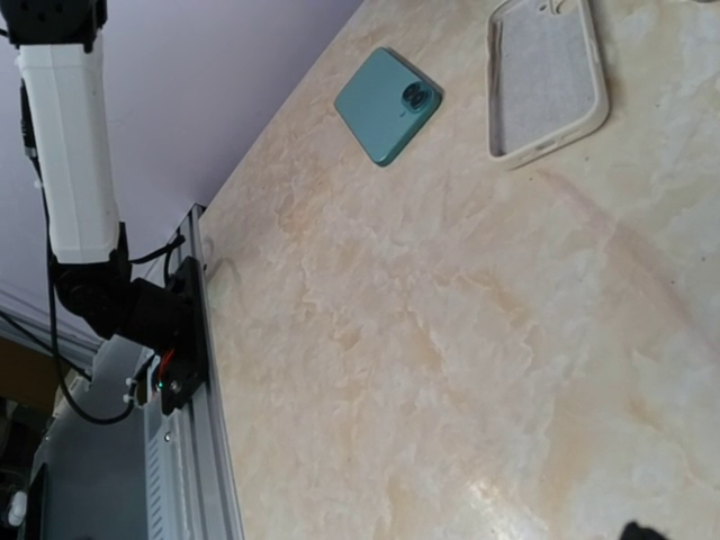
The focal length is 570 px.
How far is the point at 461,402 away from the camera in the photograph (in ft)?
0.915

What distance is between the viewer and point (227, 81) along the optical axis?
0.670m

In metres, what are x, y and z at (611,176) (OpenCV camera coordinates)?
(0.126, -0.046, 0.265)

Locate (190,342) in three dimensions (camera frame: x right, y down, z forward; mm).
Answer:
(-157, 69, 536)

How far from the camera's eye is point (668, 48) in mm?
266

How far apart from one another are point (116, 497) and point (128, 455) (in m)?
0.047

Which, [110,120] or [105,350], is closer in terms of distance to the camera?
[110,120]

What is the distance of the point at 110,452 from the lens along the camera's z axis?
612mm

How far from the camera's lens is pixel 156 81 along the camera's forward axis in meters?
0.647

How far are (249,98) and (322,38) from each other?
116 millimetres

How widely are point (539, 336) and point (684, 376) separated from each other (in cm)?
7.3

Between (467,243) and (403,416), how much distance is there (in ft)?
0.341

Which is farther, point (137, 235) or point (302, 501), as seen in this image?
point (137, 235)

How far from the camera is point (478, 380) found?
0.908 feet

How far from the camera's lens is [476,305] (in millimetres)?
299

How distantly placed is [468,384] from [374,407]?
68 mm

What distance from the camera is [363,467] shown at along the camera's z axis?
311 millimetres

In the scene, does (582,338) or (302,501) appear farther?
(302,501)

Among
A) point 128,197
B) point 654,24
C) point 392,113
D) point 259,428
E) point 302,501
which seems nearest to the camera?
point 654,24

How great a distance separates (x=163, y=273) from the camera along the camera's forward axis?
2.353ft

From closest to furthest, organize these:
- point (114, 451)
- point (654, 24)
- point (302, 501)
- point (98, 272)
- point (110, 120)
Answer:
point (654, 24), point (302, 501), point (98, 272), point (114, 451), point (110, 120)

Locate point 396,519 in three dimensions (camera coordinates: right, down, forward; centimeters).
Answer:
(2.1, 12.6, 27.7)
